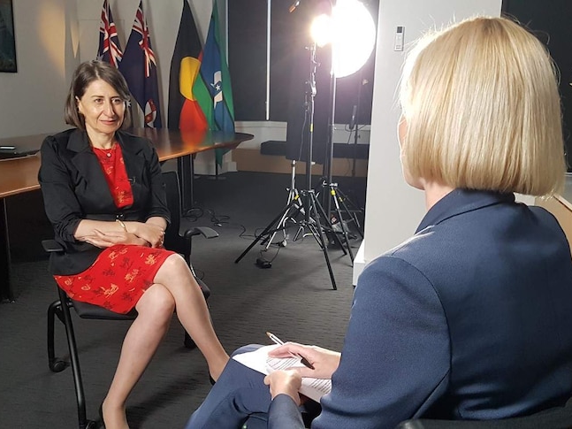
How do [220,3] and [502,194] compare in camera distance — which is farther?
[220,3]

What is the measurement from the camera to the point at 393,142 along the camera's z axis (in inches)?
119

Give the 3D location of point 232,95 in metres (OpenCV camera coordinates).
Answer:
(-0.65, -1.44, 6.84)

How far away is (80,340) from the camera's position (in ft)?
8.31

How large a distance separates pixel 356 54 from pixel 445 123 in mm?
3100

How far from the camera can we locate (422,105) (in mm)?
789

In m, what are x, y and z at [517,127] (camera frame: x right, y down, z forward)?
(0.32, -0.12, 0.76)

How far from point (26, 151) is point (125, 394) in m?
2.27

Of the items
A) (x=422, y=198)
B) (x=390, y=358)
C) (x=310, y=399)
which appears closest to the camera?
(x=390, y=358)

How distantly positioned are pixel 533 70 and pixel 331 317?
219cm

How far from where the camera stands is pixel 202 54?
6.47 m

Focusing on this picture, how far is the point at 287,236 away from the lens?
4.36m

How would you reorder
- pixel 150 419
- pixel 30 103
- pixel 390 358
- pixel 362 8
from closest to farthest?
pixel 390 358, pixel 150 419, pixel 362 8, pixel 30 103

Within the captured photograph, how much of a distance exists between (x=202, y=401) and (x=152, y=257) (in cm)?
56

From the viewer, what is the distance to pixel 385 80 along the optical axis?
2.99 meters

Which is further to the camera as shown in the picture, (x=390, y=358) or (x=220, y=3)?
(x=220, y=3)

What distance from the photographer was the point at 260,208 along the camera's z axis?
5.32m

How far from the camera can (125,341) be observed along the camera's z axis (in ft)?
6.18

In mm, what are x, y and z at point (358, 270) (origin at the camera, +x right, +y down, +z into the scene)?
(415, 318, 3212)

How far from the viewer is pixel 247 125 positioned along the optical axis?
733cm

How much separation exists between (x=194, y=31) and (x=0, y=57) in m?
2.03

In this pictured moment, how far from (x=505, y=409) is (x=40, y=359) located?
6.82 feet

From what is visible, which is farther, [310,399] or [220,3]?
[220,3]
